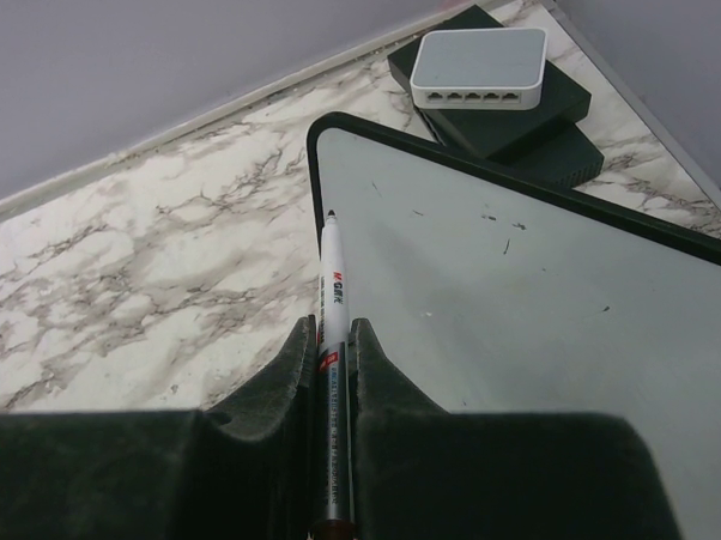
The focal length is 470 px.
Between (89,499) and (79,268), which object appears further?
(79,268)

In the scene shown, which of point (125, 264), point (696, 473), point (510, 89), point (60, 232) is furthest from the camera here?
point (60, 232)

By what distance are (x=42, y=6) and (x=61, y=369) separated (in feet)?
1.098

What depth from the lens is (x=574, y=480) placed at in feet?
0.102

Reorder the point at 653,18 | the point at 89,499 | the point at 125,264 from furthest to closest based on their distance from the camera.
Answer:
the point at 125,264 → the point at 653,18 → the point at 89,499

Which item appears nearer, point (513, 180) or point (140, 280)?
point (513, 180)

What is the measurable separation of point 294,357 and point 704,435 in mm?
162

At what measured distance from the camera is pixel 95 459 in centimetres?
3.2

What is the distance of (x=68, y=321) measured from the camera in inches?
18.24

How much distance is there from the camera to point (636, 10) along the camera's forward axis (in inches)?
16.20

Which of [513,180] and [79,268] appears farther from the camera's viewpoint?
[79,268]

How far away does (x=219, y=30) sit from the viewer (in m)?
0.492

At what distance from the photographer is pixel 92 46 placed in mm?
466

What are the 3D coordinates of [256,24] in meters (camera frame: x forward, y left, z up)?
(0.498, 0.111, 0.263)

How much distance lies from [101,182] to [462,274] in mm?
501

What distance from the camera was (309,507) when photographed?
3.59 inches

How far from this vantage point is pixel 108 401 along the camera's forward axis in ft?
1.346

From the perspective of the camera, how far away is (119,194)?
1.734ft

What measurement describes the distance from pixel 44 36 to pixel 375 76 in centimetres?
32.6

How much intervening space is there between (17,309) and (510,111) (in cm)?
52.3

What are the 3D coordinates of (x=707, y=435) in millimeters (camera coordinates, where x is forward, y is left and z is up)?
(172, -129, -61)

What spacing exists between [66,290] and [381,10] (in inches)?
17.97

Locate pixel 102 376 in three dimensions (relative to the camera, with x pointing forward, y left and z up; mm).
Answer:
(424, 235, -97)
